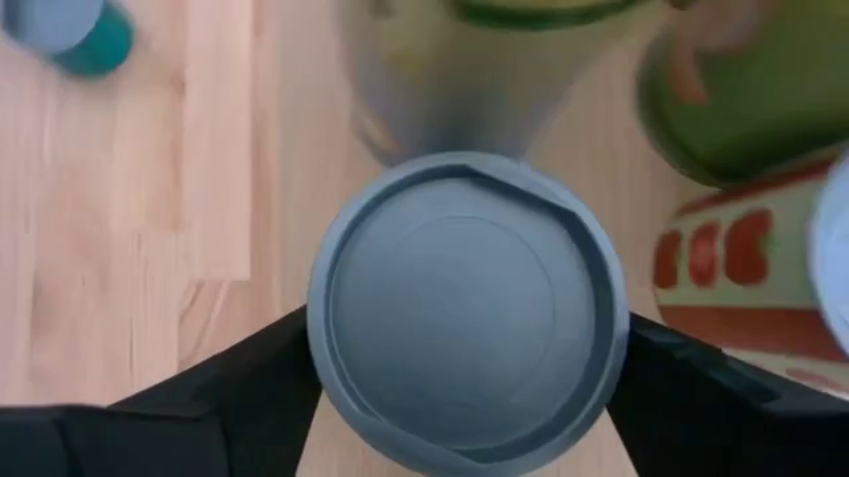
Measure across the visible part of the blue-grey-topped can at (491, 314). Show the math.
True size ≈ 6.4 cm
Edge pixels: (307, 314), (629, 314)
Size in pixels = 629 − 307 = 322 px
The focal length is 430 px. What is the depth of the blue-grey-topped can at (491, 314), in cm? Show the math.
Depth = focal length × true size ÷ size in pixels = 430 × 6.4 ÷ 322 = 8.5 cm
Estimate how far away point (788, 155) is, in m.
0.123
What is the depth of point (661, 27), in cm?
15.9
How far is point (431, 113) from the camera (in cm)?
8.8
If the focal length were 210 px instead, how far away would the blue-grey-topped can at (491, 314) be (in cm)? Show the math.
Depth = focal length × true size ÷ size in pixels = 210 × 6.4 ÷ 322 = 4.2 cm
